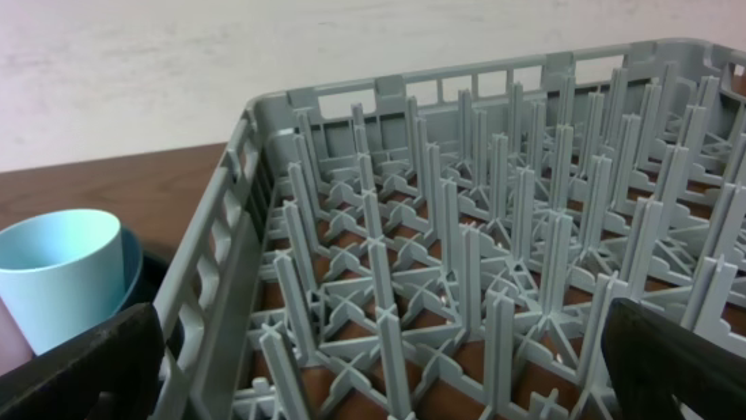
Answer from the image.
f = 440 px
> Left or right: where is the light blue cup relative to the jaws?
left
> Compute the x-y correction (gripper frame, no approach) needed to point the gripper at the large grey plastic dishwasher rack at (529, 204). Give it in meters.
right 0.107 / down 0.080
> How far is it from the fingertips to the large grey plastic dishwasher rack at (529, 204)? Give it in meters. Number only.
0.251
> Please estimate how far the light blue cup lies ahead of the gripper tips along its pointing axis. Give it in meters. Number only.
0.135
